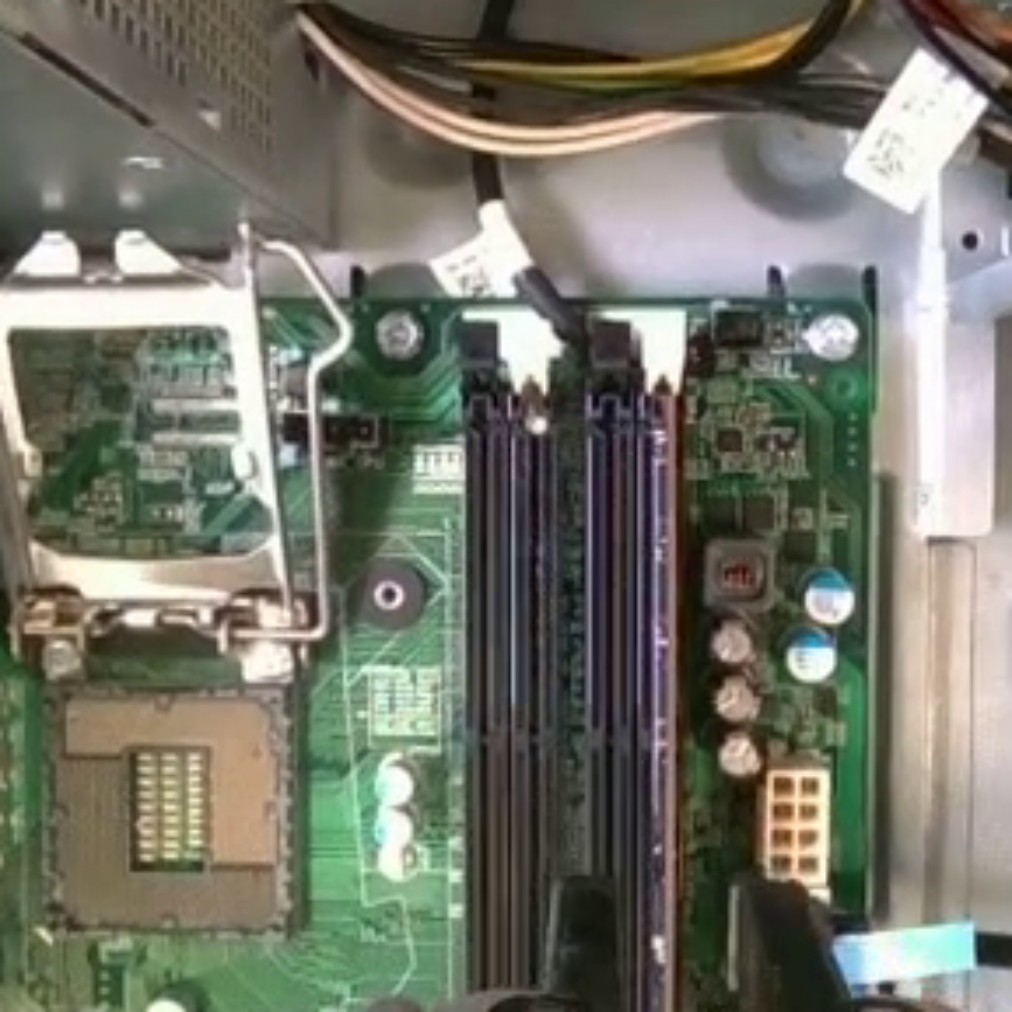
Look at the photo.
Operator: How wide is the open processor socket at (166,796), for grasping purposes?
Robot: about 4.0 centimetres
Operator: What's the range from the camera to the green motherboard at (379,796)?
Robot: about 22.9 centimetres
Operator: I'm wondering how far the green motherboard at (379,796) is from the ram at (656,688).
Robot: about 5.2 centimetres
